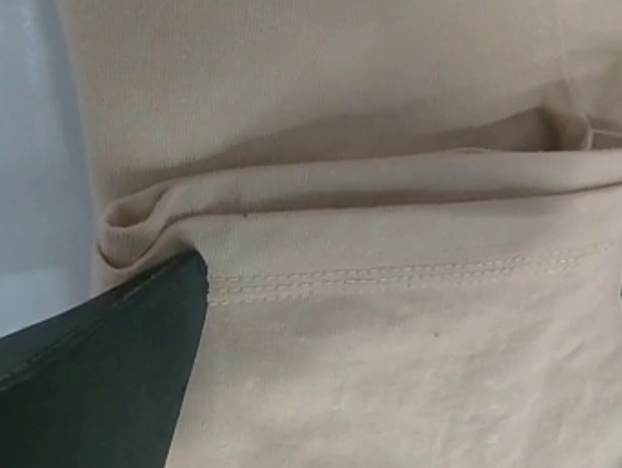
Query: What's the depth of the beige cloth at (431, 13) in this frame?
Result: 14.7 centimetres
Query: Let me check the distance from the beige cloth at (431, 13) to the spot at (384, 152).
Result: 3.2 centimetres
Query: How far is the spot at (610, 11) from where the picture was taken?
Result: 16.4 centimetres
Query: Depth to the spot at (544, 345), please.
Result: 19.6 centimetres
Query: Please report the distance between the lens and the spot at (366, 337).
Result: 17.2 centimetres
Query: How far away does the spot at (468, 365) sit from the point where this was shot?
Result: 18.9 centimetres
